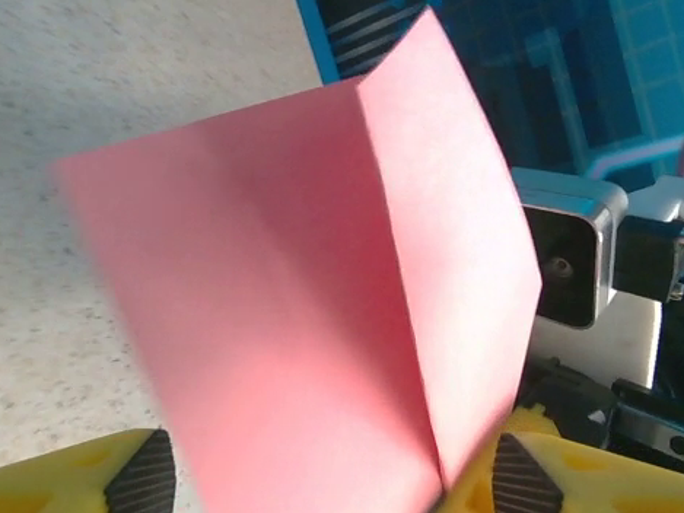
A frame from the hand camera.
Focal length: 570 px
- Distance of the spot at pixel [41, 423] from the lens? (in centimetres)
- 27.9 centimetres
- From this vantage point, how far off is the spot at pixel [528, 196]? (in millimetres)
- 173 millimetres
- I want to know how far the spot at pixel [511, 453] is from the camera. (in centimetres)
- 8.6 centimetres
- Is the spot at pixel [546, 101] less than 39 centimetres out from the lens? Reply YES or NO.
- NO
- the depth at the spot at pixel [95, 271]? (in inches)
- 12.8 inches
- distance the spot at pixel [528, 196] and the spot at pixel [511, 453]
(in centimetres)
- 10.5 centimetres
